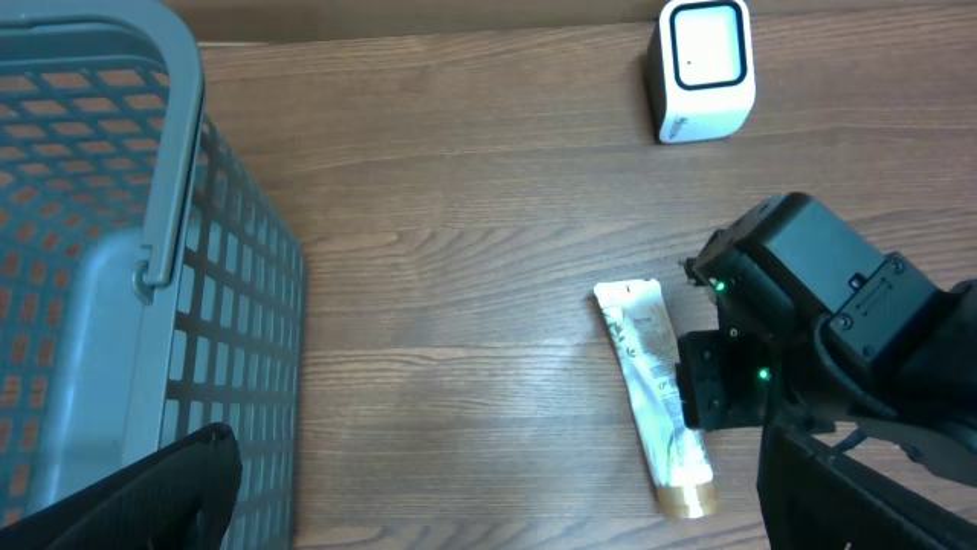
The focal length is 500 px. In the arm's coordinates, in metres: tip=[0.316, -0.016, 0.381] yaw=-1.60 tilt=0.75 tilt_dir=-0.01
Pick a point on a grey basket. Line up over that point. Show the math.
Grey basket: at (154, 268)
Where the gripper would land: (496, 431)
Offset right in the picture ≈ -0.156 m
Offset up in the picture ≈ 0.072 m
Picture right, in the arm's axes = (cos(yaw), sin(yaw)) = (cos(-1.60), sin(-1.60)) = (-0.029, -1.000)
Picture up, in the arm's axes = (-sin(yaw), cos(yaw)) = (1.000, -0.029)
Move = offset right × picture right + offset up × picture up = -0.156 × (-0.029, -1.000) + 0.072 × (1.000, -0.029) = (0.077, 0.154) m
Target = tip + move = (0.316, -0.016) + (0.077, 0.154) = (0.393, 0.138) m
Length of the move = √(0.077² + 0.154²) = 0.172 m
Already lined up (within 0.02 m)? 0.172 ≥ 0.02, so no
